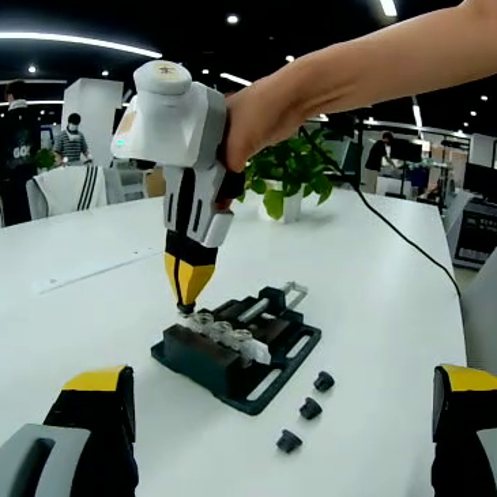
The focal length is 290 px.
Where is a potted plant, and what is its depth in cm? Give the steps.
Position in the image: (287, 172)
Edge pixels: (263, 204), (316, 151)
Apparent size = √((316 - 263)² + (204 - 151)²) = 75 px
True size ≈ 22.8 cm
Distance = focal length · true size / apparent size = 290 · 22.8 / 75 = 88.2 cm
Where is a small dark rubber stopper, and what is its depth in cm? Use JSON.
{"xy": [287, 441], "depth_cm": 18.2}
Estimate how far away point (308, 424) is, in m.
0.21
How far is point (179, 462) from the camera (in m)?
0.16
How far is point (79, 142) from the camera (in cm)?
329.0
